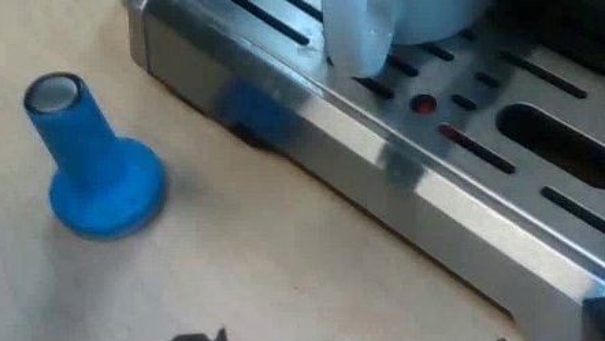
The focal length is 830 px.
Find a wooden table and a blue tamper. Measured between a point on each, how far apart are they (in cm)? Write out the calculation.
Wooden table: at (351, 326), depth: about 34.1 cm
Blue tamper: at (93, 169), depth: about 35.4 cm
Offset across the image: about 12.7 cm
Depth offset = 35.4 - 34.1 = 1.3 cm
Distance = sqrt(offset across the image^2 + depth offset^2) = sqrt(12.7^2 + 1.3^2) = 12.8 cm
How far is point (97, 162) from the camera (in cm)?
35.3
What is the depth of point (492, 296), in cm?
31.7
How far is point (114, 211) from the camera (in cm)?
36.5
